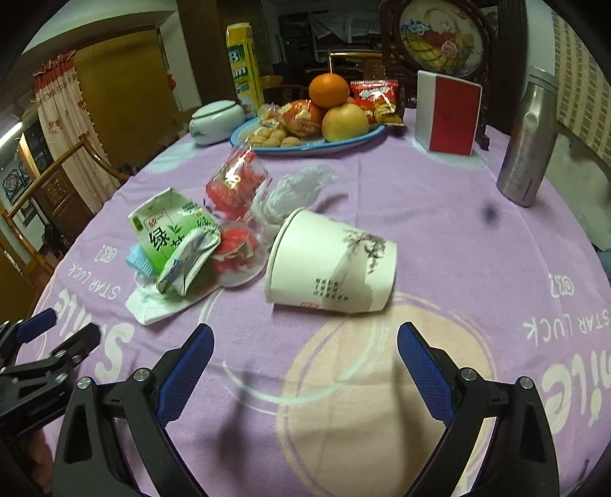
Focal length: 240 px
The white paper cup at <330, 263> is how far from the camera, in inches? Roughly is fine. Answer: I'd estimate 6in.
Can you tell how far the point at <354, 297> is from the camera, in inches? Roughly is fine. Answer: Roughly 6in.
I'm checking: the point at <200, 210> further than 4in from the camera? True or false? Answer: true
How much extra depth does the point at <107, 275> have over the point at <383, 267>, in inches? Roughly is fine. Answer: Just about 3in.
